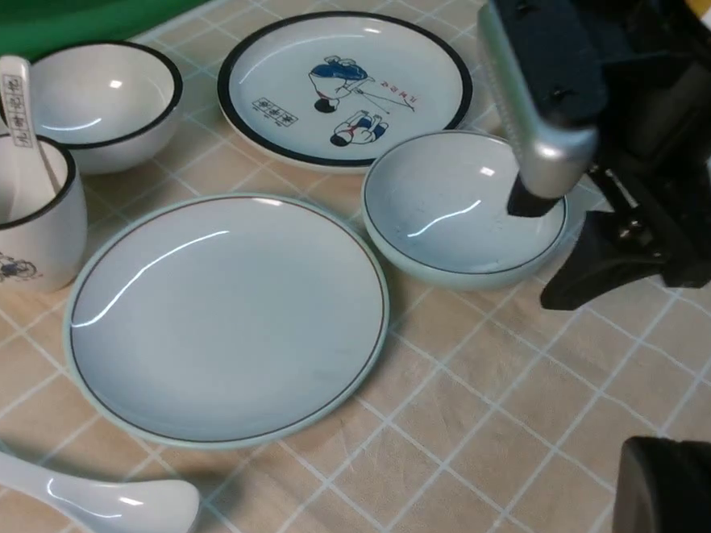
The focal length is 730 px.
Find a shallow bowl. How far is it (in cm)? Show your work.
Pixel: (447, 210)
Edge pixels: (387, 151), (533, 272)
Apparent span = √((533 − 387)² + (272 − 151)²) = 190 px
Real span ≈ 12.6 cm
Distance = focal length × real span / apparent span = 730 × 12.6 / 190 = 48.4 cm
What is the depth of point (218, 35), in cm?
61.5
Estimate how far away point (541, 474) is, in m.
0.39
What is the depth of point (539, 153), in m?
0.25
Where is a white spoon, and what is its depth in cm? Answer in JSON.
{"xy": [85, 505], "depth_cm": 35.9}
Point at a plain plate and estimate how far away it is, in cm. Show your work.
Pixel: (225, 318)
Edge pixels: (64, 321), (389, 321)
Apparent span = 389 − 64 = 325 px
Real span ≈ 18.0 cm
Distance = focal length × real span / apparent span = 730 × 18.0 / 325 = 40.4 cm
